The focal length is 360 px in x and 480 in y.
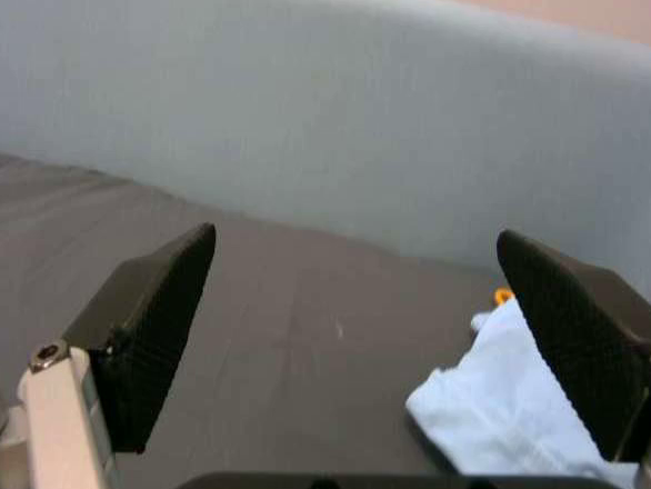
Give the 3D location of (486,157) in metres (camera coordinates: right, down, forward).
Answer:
(0.312, -0.127, 0.695)

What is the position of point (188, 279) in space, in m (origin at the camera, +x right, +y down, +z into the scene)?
(-0.040, 0.008, 0.105)

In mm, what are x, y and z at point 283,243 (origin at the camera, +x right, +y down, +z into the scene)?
(-77, -1, 673)

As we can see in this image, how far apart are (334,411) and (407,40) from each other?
0.51 m

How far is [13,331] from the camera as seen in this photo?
1.213 ft

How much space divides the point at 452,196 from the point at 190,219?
509 millimetres

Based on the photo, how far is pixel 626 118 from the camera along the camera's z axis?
655mm

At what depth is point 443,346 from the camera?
1.711ft

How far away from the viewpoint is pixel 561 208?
0.71 meters

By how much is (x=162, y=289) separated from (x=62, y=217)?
59.3cm

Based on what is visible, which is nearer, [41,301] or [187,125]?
[41,301]

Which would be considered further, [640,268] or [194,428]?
[640,268]

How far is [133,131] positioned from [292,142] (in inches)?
12.80

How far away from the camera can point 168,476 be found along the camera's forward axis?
303mm

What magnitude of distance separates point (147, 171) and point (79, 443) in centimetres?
77.5

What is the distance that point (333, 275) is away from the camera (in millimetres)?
619

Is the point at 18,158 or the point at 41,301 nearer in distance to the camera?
the point at 41,301

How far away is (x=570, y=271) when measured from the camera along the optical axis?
96 mm

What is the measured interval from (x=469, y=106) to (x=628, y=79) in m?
0.28

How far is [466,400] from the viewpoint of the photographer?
0.38 meters

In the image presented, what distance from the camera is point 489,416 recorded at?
0.36 m
